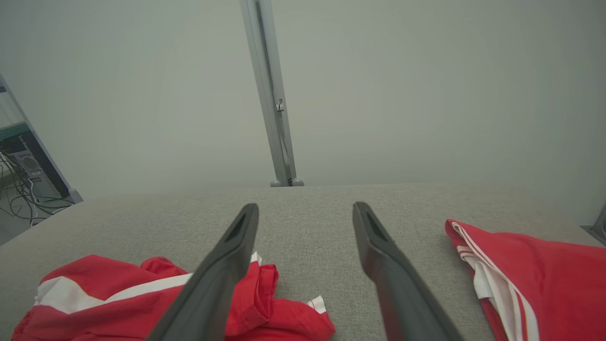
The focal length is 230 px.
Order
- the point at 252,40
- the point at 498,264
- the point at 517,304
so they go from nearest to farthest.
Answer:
the point at 517,304, the point at 498,264, the point at 252,40

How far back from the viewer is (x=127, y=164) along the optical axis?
895 mm

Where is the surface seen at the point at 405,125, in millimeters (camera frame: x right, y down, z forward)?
(289, -178, 656)

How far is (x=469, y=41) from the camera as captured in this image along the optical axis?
53.1 centimetres

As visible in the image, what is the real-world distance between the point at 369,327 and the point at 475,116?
0.64 meters

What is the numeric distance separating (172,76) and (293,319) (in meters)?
0.77

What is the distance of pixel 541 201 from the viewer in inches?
14.93

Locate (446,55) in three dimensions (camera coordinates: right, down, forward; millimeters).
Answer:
(348, -322, 555)

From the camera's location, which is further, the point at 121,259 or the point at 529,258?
the point at 121,259

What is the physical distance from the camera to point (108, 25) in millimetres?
645

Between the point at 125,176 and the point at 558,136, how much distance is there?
1.44 m

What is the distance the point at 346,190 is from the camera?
46.3cm

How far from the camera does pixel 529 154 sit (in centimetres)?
62.7

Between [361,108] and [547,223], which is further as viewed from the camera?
[361,108]

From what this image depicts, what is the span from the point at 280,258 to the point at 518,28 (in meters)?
0.71

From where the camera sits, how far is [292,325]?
0.658 ft

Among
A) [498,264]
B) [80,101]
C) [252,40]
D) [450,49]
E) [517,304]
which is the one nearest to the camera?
[517,304]

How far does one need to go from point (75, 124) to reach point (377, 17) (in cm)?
107.6

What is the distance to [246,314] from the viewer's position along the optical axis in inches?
7.65

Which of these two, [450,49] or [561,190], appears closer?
[450,49]

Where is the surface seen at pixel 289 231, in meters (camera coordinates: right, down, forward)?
(-0.019, 0.065, 0.350)

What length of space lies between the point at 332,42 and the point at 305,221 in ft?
1.58

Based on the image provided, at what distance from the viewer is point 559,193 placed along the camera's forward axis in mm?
663
